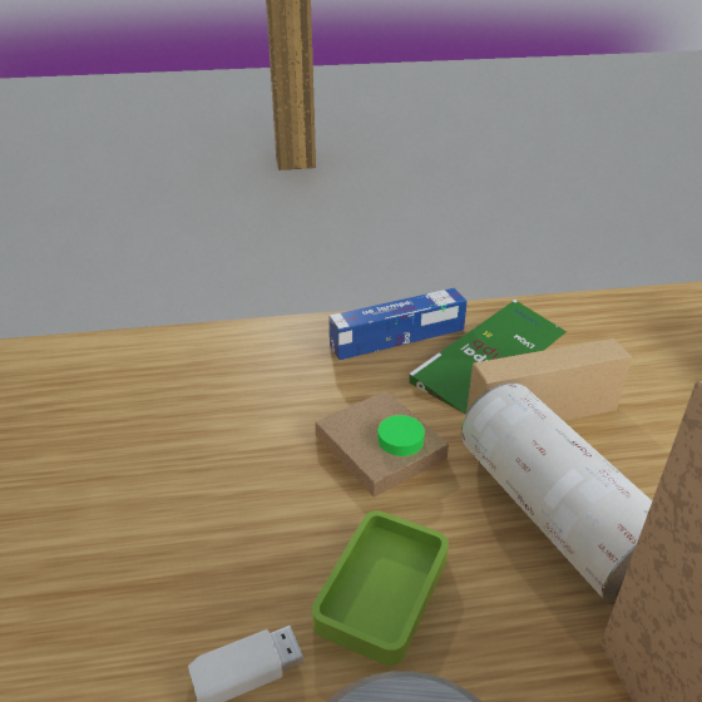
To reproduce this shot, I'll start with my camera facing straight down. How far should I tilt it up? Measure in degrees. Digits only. 54
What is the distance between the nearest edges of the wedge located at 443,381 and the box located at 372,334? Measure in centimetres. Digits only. 1
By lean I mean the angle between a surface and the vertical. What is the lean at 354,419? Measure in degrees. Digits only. 90
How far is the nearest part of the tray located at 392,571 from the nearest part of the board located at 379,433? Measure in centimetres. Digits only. 2
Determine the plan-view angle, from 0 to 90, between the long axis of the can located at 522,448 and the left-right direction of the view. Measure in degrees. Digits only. 63
